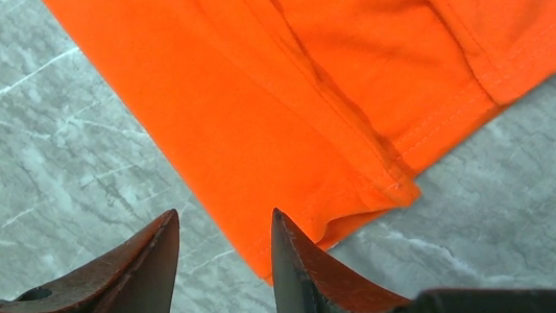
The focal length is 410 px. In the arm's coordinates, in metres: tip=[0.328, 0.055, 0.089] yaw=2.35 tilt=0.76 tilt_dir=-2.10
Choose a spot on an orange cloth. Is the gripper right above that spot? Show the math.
Orange cloth: at (303, 64)
Going straight down, the gripper lands at: (260, 187)
Error right in the picture ≈ 0.022 m
Error up in the picture ≈ 0.062 m
Picture right, in the arm's axes = (cos(yaw), sin(yaw)) = (cos(2.35), sin(2.35)) = (-0.703, 0.711)
Picture up, in the arm's axes = (-sin(yaw), cos(yaw)) = (-0.711, -0.703)
Move = error right · picture right + error up · picture up = 0.022 · (-0.703, 0.711) + 0.062 · (-0.711, -0.703) = (-0.060, -0.028) m
Target = tip + move = (0.328, 0.055) + (-0.060, -0.028) = (0.268, 0.027) m
Distance to move = √((-0.060)² + (-0.028)²) = 0.066 m
Lined up (within 0.02 m)? 0.066 ≥ 0.02, so no
